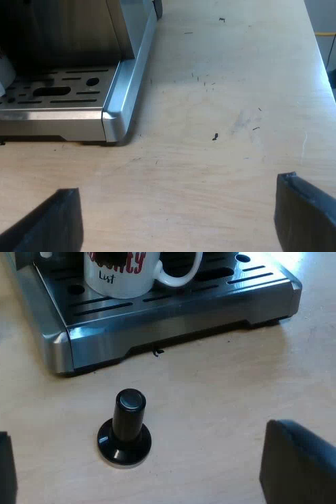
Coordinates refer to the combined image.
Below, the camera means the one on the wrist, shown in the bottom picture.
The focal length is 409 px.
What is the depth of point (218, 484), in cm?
36.3
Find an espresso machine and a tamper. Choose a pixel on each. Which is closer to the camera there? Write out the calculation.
Espresso machine: at (49, 334), depth ≈ 39.4 cm
Tamper: at (126, 425), depth ≈ 33.6 cm
Comparison: 33.6 < 39.4
Closer: tamper
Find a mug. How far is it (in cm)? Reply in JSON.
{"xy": [150, 274], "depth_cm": 42.7}
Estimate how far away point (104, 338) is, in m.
0.41
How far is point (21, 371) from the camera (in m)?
0.43
